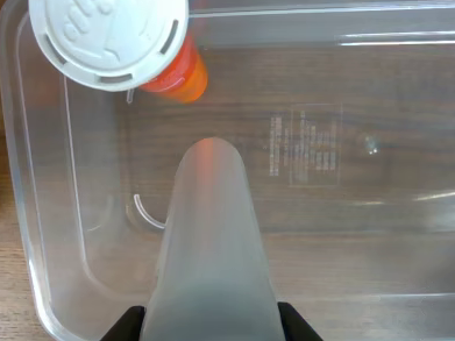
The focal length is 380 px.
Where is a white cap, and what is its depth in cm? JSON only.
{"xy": [108, 22], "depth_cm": 7.8}
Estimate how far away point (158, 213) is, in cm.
23.6
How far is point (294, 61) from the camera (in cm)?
21.5
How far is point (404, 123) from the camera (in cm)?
22.1
